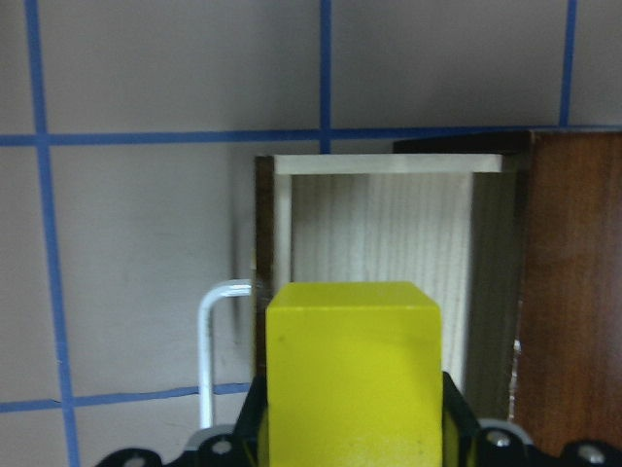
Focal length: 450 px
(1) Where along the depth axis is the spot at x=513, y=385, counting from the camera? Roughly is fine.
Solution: about 24 cm
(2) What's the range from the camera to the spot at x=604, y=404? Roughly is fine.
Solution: about 25 cm
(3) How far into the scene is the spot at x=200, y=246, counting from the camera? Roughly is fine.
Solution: about 41 cm
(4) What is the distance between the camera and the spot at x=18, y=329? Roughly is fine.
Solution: about 40 cm
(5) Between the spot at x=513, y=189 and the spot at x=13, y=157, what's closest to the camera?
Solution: the spot at x=513, y=189
